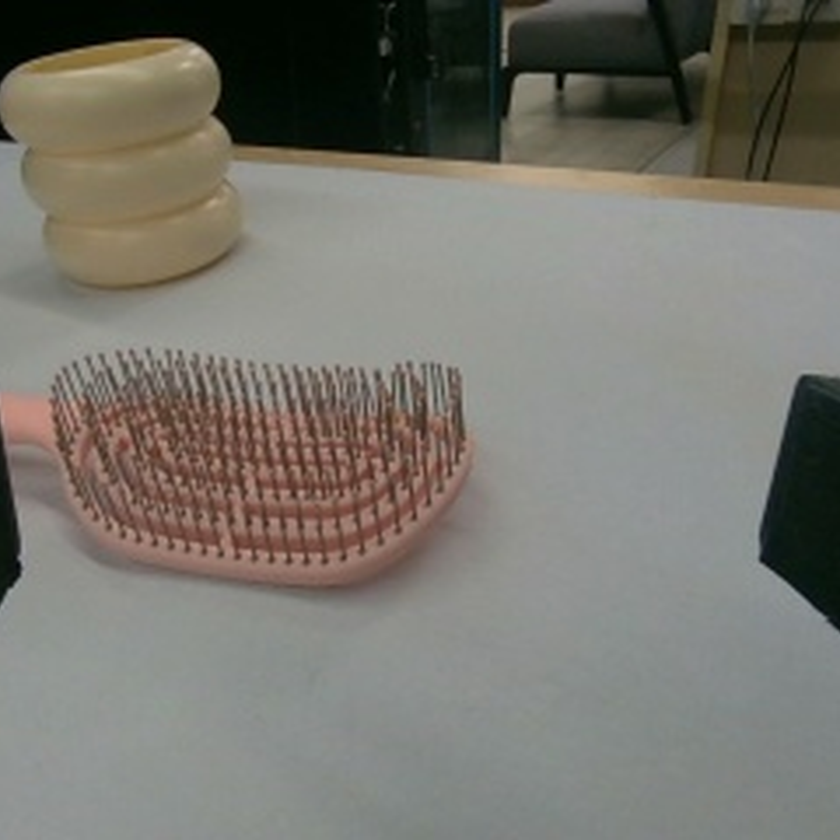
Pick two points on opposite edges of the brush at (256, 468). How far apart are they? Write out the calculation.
Physical span ~ 11.4 cm
Edges: (58, 459), (463, 478)
Span in the image = sqrt((463 - 58)**2 + (478 - 459)**2) = 405 px
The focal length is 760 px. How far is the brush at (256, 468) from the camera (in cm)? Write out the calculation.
Distance = focal length * physical span / span in the image = 760 * 11.4 / 405 = 21.4 cm
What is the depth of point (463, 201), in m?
0.425
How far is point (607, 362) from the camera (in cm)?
26.5
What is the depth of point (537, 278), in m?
0.329
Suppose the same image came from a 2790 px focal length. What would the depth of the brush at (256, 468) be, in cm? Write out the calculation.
Distance = focal length * physical span / span in the image = 2790 * 11.4 / 405 = 78.5 cm
